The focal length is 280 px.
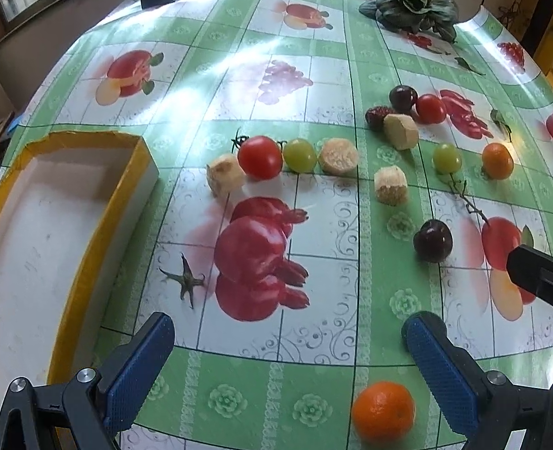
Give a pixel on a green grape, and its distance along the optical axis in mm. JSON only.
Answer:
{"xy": [303, 154], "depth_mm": 202}

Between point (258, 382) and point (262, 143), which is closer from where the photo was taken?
point (258, 382)

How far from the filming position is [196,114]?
0.255 meters

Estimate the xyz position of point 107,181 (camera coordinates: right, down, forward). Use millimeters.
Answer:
(-149, -40, 216)

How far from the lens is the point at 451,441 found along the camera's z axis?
4.52 inches

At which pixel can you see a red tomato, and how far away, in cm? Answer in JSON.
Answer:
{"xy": [260, 156], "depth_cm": 19.5}

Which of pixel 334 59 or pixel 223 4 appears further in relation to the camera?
pixel 223 4

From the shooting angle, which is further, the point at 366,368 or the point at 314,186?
the point at 314,186

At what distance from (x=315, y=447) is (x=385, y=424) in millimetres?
44

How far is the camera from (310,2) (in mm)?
378

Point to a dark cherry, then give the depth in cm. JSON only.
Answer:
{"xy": [433, 239], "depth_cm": 16.3}

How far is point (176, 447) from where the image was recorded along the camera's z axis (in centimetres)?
12.3

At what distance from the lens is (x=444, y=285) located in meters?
0.168

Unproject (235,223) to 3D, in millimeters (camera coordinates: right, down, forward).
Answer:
(-28, -1, 195)

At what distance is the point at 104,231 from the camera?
0.498 ft

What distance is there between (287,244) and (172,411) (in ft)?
0.432

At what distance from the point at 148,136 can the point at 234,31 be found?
205mm

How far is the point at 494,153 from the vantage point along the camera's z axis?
7.68 inches

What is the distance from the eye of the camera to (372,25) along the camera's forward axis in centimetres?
37.4

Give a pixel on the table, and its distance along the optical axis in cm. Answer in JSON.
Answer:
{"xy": [275, 381], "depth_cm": 14.4}

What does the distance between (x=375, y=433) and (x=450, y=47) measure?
0.554 m
